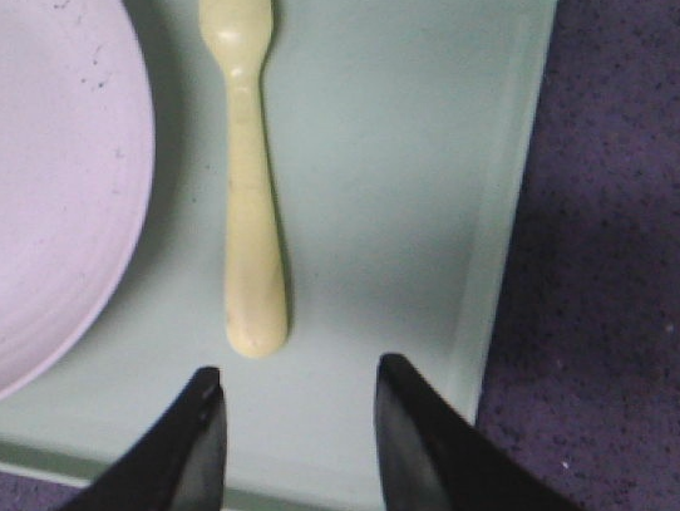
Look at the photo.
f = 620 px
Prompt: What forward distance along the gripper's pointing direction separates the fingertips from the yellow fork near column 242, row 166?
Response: About 4.6 in

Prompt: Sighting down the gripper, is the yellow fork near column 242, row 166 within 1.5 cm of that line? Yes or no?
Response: No

